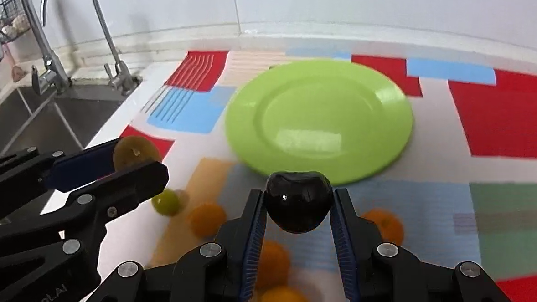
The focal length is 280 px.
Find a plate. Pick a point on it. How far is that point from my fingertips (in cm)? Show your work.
Where the fingertips would meet: pixel (300, 199), depth ≈ 12.9 cm
Plate: pixel (317, 117), depth ≈ 34.1 cm
Ahead = object depth − fingertip depth = 34.1 − 12.9 = 21.2 cm
Right of the fingertips ≈ 2.3 cm
Down from the fingertips ≈ -4.1 cm
Total distance = √(ahead² + right² + down²) = √(21.2² + 2.3² + (-4.1)²) = 21.7 cm
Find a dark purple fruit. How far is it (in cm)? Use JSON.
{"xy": [297, 201], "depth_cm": 10.5}
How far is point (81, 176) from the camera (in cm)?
11.7
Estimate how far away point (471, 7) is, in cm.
34.5
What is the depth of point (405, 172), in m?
0.273
